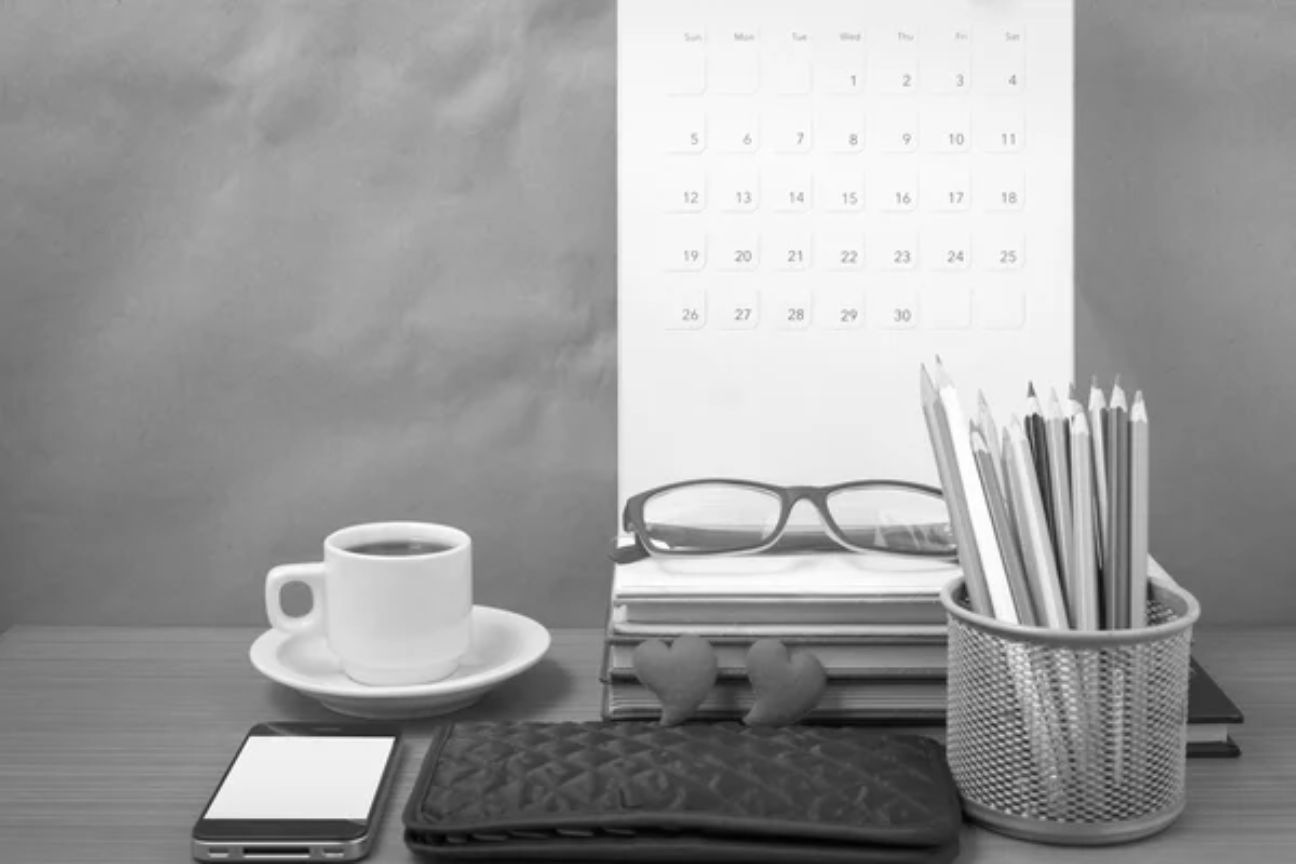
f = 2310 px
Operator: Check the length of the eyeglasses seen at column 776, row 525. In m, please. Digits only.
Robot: 0.137
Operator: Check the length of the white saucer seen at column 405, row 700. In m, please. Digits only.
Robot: 0.117
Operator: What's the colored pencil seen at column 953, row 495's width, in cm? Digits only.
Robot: 0.8
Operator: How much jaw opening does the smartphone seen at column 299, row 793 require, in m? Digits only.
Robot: 0.054
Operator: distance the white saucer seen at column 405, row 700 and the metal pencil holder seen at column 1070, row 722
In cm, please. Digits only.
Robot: 26.5
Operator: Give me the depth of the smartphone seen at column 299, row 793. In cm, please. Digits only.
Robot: 82.8
